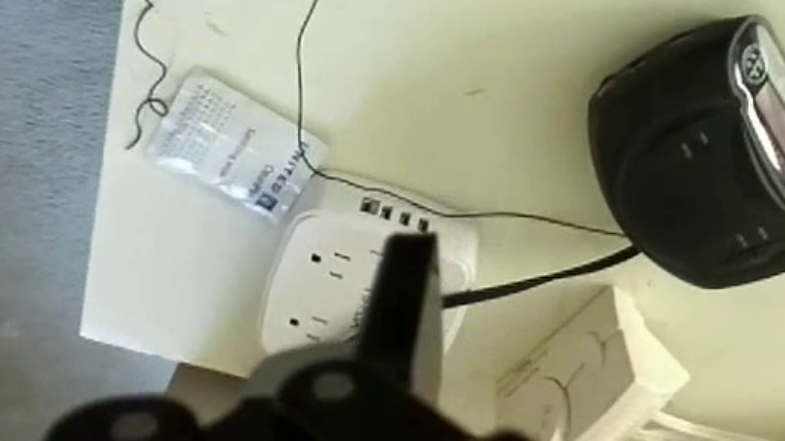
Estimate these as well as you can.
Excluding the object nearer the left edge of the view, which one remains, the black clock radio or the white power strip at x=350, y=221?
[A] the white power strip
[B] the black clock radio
B

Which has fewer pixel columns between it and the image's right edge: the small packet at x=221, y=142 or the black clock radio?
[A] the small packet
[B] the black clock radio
B

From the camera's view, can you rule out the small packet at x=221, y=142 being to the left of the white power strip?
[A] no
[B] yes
A

